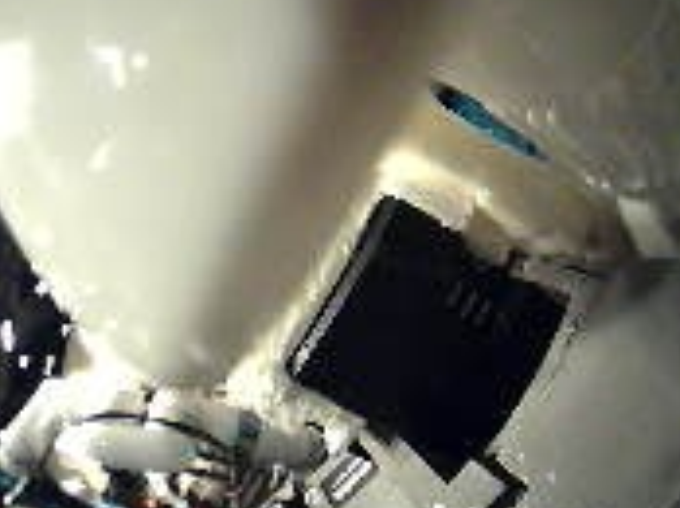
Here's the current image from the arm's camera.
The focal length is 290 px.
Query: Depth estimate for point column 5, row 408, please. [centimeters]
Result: Around 259.5 cm
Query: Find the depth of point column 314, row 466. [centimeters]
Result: Around 51.9 cm
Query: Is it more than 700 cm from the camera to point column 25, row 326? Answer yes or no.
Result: No
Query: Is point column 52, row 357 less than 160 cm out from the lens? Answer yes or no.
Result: No
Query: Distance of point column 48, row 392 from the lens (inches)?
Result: Around 14.5 in
